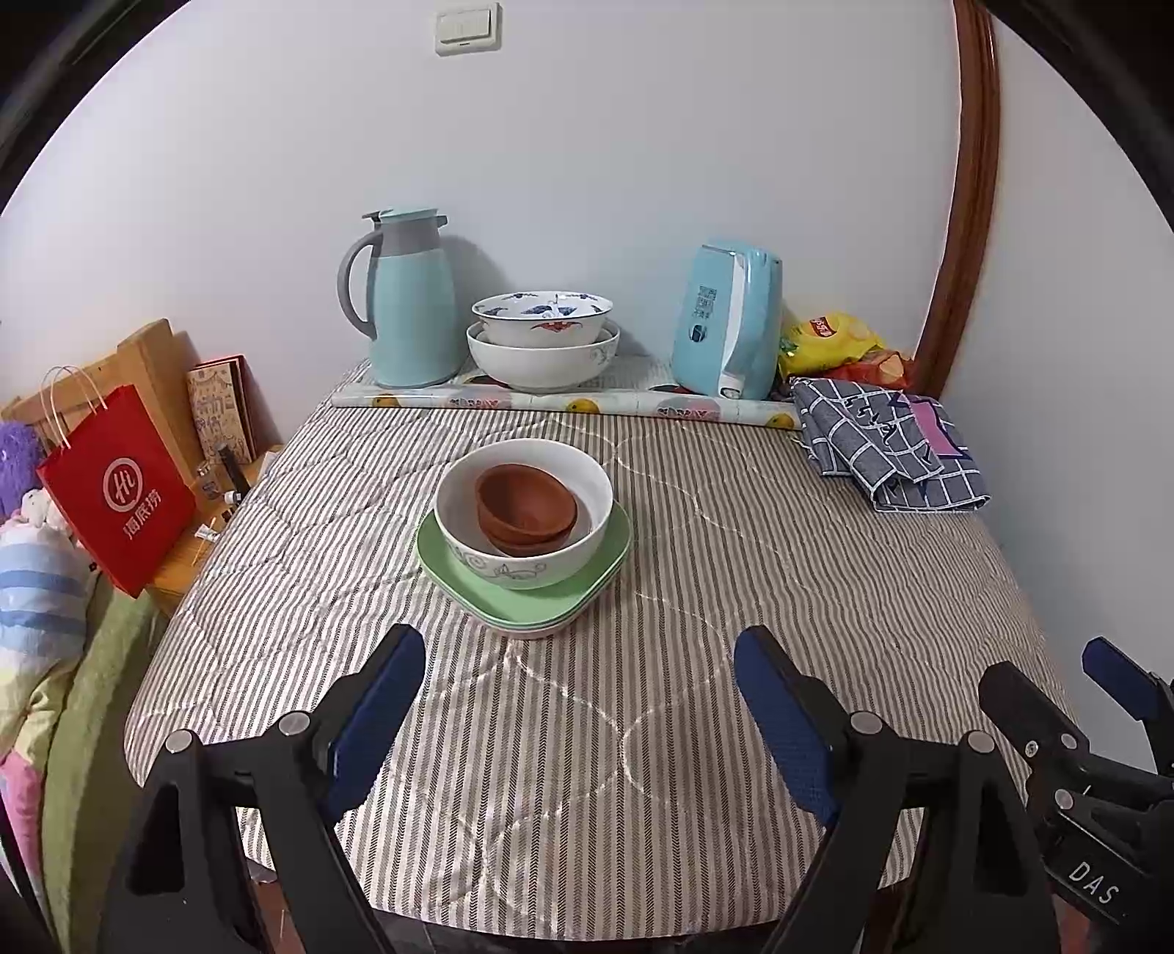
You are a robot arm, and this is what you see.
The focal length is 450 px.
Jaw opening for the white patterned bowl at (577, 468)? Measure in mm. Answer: 119 mm.
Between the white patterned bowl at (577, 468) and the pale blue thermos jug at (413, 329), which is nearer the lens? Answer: The white patterned bowl.
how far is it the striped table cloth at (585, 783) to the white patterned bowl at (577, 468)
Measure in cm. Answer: 21.8 cm.
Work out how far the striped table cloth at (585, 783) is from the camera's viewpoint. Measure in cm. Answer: 23.0 cm.
